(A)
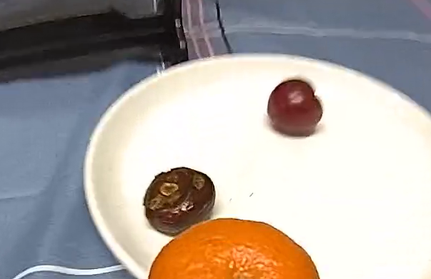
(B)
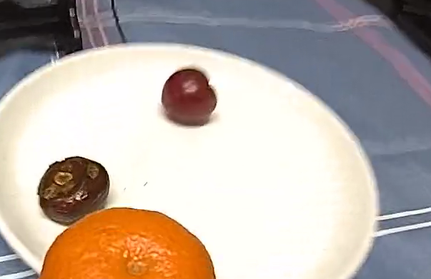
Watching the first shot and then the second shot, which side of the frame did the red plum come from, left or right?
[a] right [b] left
[a]
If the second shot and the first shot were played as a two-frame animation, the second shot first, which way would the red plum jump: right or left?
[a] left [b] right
[b]
